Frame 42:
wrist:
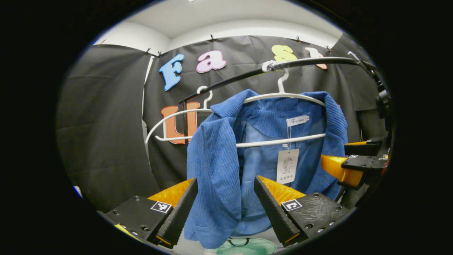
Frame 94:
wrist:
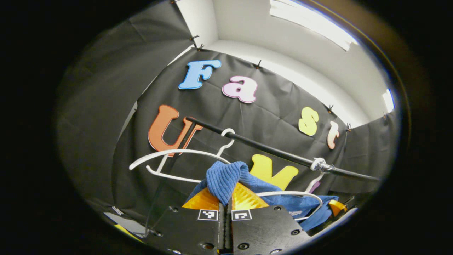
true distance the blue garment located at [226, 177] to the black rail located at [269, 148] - 5.3 inches
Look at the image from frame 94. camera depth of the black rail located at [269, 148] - 8.5 inches
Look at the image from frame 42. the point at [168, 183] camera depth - 28.6 inches
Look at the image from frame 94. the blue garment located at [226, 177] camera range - 4.6 inches
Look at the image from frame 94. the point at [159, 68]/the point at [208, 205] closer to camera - the point at [208, 205]
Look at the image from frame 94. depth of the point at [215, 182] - 4.4 inches
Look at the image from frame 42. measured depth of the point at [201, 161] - 6.5 inches
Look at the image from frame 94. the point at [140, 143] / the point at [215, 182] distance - 26.0 inches
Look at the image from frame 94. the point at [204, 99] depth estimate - 25.5 inches
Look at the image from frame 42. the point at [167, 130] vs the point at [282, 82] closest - the point at [282, 82]
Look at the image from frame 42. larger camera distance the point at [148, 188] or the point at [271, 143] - the point at [148, 188]
